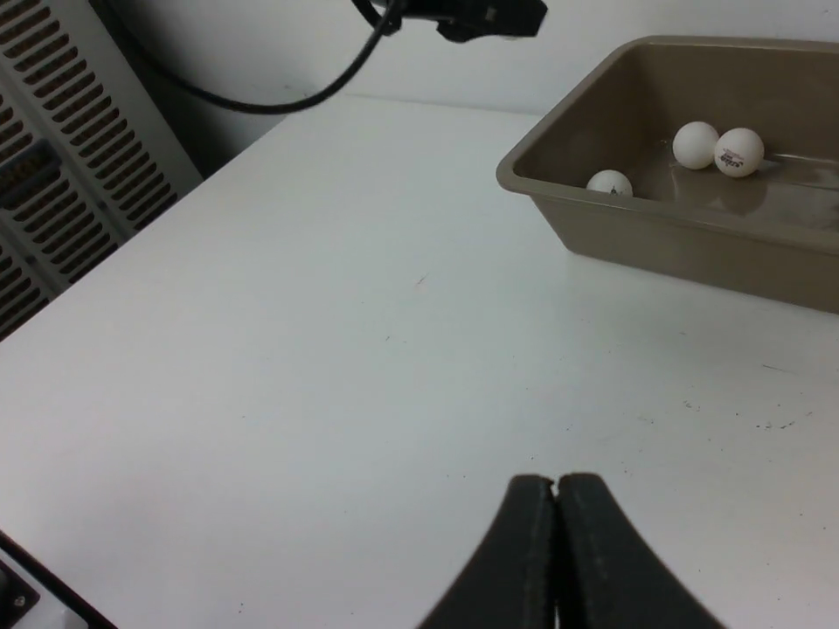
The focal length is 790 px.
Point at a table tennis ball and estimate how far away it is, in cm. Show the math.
Location: (738, 151)
Endpoints: (717, 141), (760, 163)
Span in pixels = sqrt((760 - 717)**2 + (163 - 141)**2) = 48 px
Actual span ~ 4.0 cm
Distance from the camera = focal length * actual span / span in pixels = 790 * 4.0 / 48 = 65.8 cm
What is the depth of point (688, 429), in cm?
51.0
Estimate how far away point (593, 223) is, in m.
0.60
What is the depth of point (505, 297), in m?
0.65
